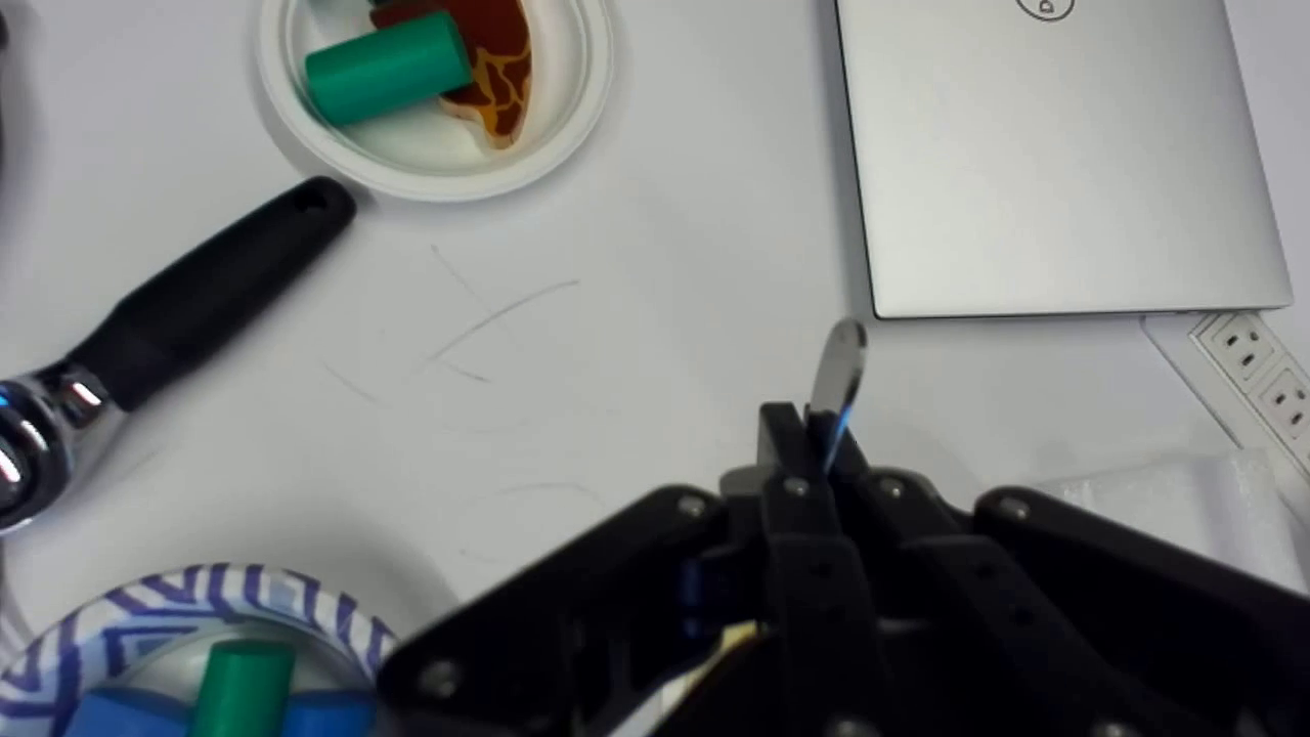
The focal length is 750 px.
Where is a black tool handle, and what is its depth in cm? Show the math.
Location: (175, 320)
Endpoints: (190, 251), (245, 325)
Size in pixels = √((245 - 190)² + (325 - 251)²) = 92 px
Actual size ≈ 3.5 cm
Depth = focal length × actual size / size in pixels = 750 × 3.5 / 92 = 28.5 cm
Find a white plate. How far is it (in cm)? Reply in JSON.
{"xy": [416, 155], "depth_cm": 33.3}
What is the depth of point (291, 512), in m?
0.300
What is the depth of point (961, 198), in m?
0.370
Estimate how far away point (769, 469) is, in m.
0.145
